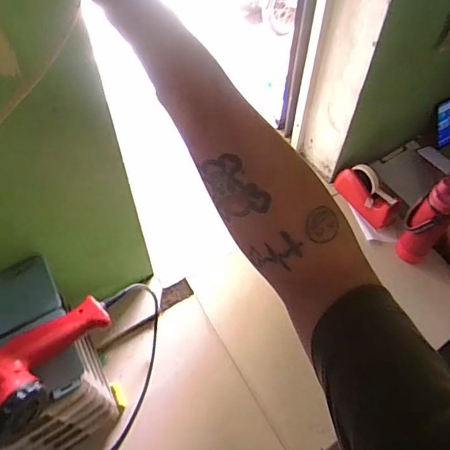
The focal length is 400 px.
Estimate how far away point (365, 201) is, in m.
1.08
